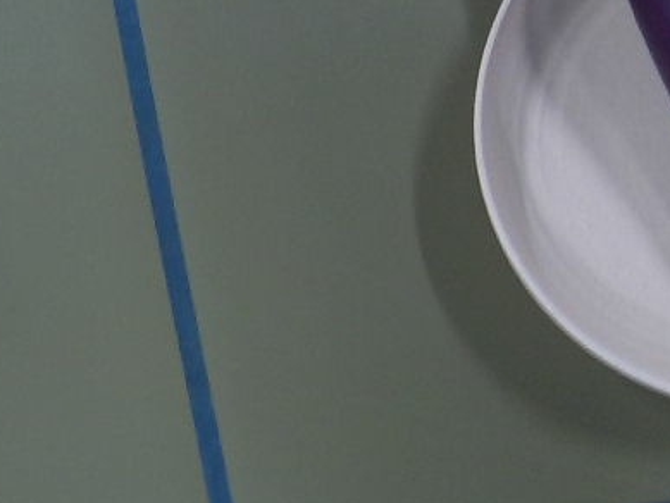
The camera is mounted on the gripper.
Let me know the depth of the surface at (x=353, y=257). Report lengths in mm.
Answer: 342 millimetres.
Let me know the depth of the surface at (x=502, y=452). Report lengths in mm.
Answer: 335 millimetres.
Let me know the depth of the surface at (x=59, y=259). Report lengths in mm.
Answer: 341 millimetres.
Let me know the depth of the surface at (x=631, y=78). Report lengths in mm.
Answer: 343 millimetres.
